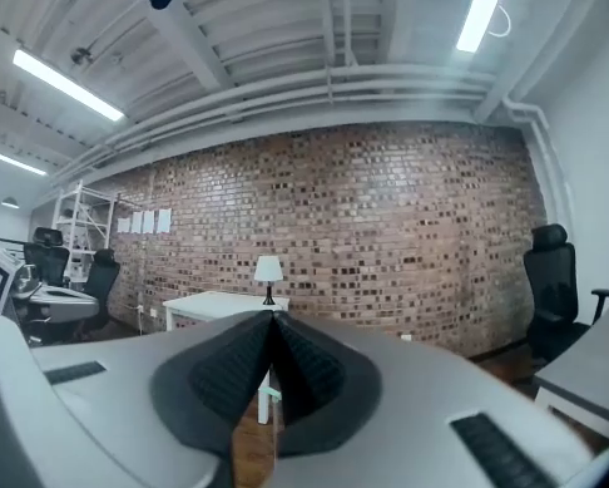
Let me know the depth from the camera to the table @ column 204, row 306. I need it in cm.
117 centimeters.

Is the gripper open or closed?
It looks closed.

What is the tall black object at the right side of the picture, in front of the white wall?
It is a black office chair with a headrest.

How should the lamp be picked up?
Grip it gently by its dark base or stem rather than the shade, and keep it upright.

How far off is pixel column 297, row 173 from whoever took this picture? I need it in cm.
162 centimeters.

